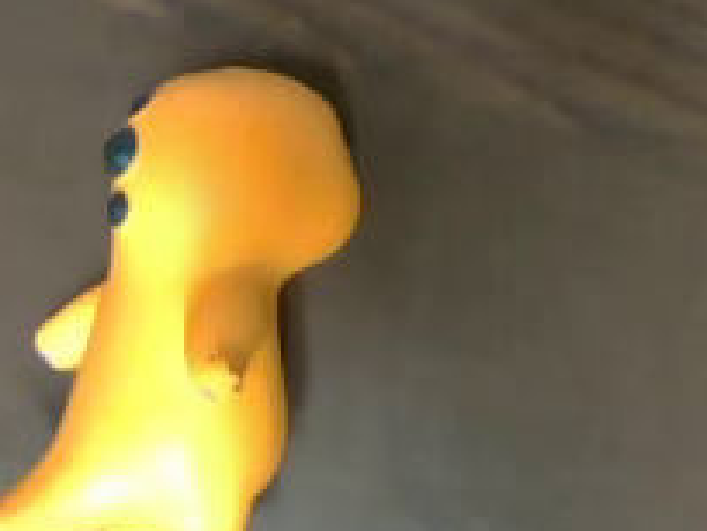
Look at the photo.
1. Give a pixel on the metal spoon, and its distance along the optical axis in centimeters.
Not found.
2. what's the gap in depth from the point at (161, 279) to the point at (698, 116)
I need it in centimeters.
7
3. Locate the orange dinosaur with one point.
(178, 334)
